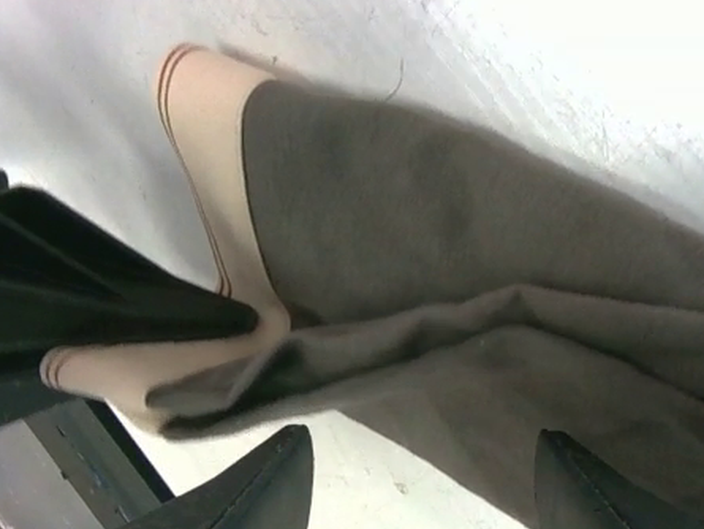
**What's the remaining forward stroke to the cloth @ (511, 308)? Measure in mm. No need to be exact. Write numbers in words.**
twenty-three millimetres

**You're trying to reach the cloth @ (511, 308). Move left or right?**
right

